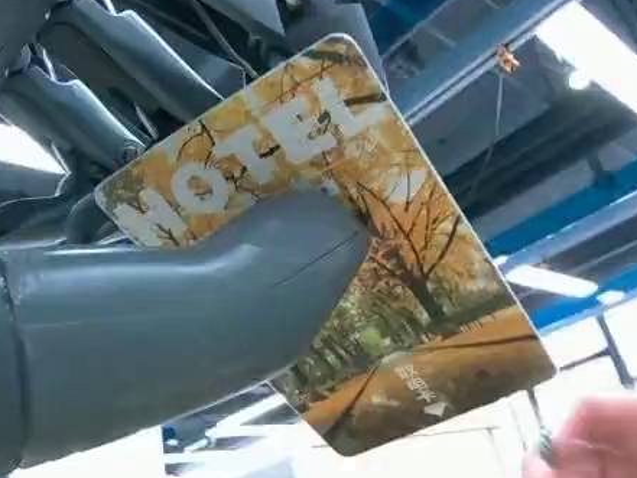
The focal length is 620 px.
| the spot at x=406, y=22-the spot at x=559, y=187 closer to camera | the spot at x=406, y=22 |
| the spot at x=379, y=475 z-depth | 0.38 m |
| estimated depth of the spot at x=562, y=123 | 2.83 m |
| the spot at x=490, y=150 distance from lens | 3.06 m |
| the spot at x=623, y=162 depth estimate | 3.18 m |
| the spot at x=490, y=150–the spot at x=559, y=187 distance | 0.55 m |
